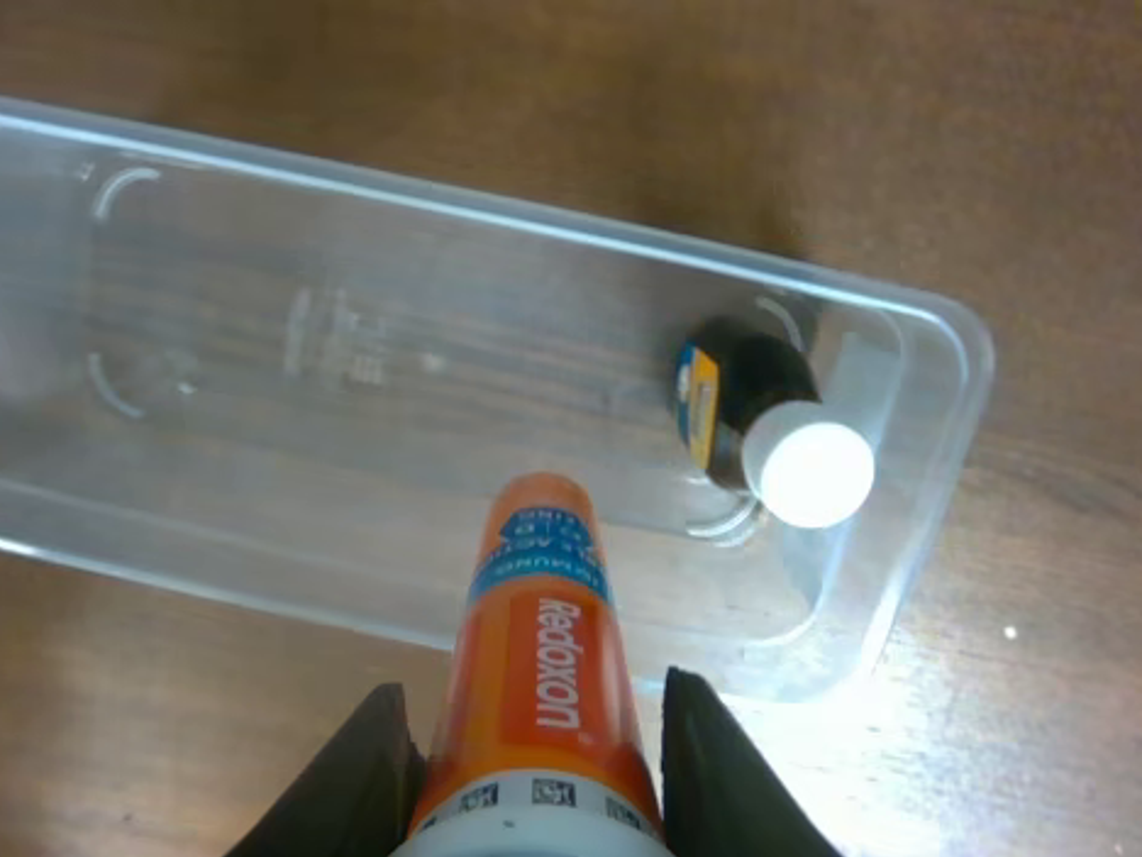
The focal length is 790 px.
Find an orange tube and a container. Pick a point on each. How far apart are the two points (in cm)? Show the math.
Orange tube: at (540, 728), depth ≈ 8.1 cm
Container: at (220, 355), depth ≈ 32.6 cm
Difference in the image plane ≈ 13.6 cm
Depth difference = 32.6 − 8.1 = 24.5 cm
Total distance = √(difference in the image plane² + depth difference²) = √(13.6² + 24.5²) = 28.0 cm
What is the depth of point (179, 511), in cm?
34.8
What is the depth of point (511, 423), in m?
0.326
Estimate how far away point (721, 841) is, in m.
0.068
